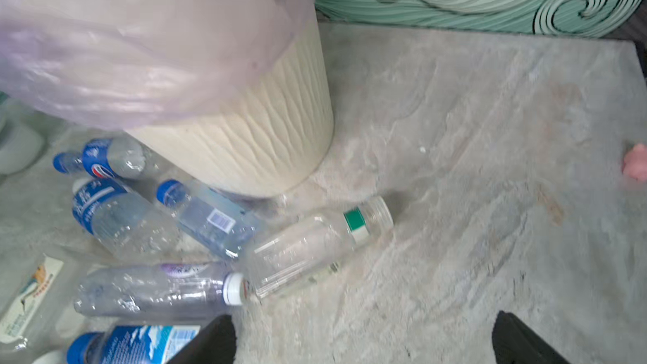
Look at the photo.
Question: From the tips of the fingers, how far is it to the blue-capped bottle at pixel (212,219) (metres)?
Answer: Roughly 0.283 m.

